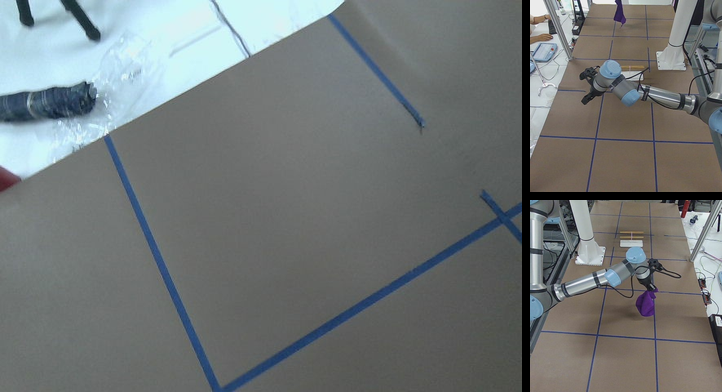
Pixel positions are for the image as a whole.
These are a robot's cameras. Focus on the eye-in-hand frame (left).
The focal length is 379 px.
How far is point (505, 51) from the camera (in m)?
0.552
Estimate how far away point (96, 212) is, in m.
0.542
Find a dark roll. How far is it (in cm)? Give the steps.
Location: (45, 101)
Opposite edges: (45, 89), (51, 118)
Apparent size = sqrt((51 - 45)^2 + (118 - 89)^2) = 30 px
True size: about 5.5 cm
Depth = focal length * true size / apparent size = 379 * 5.5 / 30 = 69.5 cm
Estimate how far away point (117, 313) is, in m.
0.486
